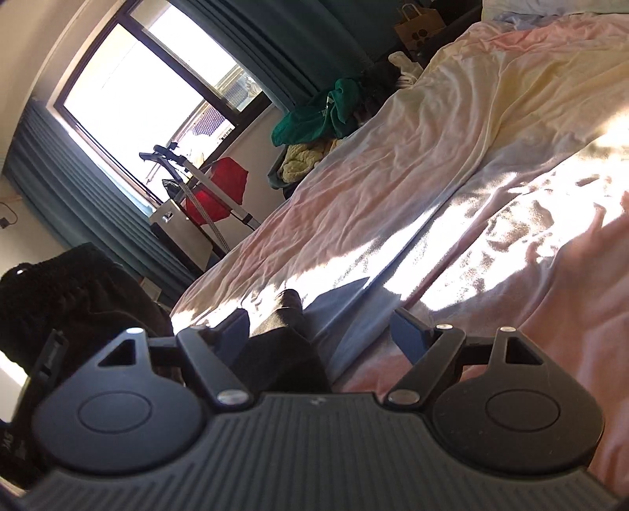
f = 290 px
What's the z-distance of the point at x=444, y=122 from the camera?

47.4 centimetres.

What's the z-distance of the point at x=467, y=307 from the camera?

22.3 centimetres.

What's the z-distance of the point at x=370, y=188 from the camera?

49.9 centimetres.

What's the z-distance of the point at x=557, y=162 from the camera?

24.4 centimetres.

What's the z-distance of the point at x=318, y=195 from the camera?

61.4 centimetres.

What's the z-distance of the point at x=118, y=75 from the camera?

148.6 centimetres.

